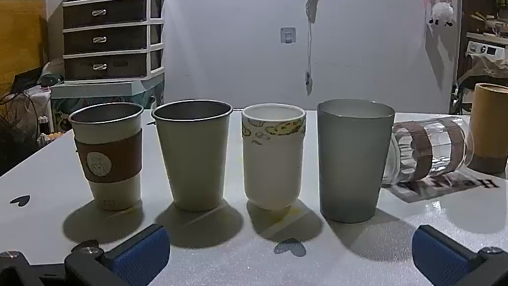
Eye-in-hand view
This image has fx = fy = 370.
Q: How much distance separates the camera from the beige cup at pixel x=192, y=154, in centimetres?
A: ~33.8 centimetres.
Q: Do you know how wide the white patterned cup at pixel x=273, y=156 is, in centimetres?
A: ~5.8 centimetres.
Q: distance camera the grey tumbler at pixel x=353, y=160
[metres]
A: ~0.329 metres.
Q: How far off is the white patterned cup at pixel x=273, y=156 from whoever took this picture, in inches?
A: ~13.5 inches.
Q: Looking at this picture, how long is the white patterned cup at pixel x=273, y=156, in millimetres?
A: ~111 millimetres.
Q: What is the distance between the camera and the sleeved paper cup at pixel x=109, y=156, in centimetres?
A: ~32.7 centimetres.
